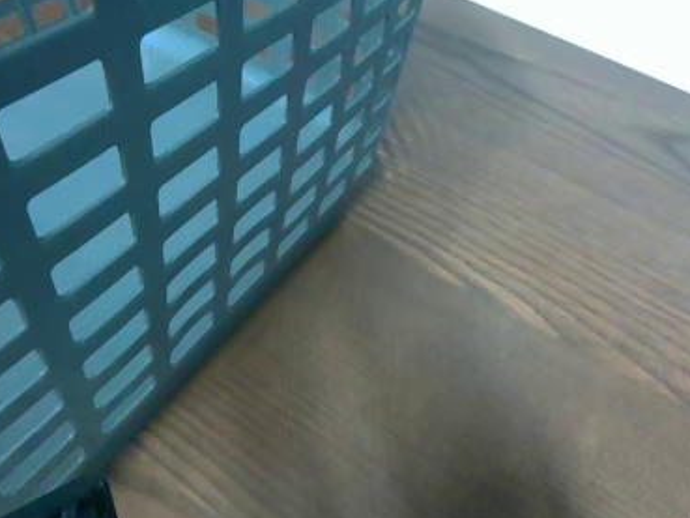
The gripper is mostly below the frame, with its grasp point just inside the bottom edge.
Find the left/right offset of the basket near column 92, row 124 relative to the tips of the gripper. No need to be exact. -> 7 cm left.
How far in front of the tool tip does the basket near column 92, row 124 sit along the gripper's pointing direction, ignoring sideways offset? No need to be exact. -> About 6 cm.
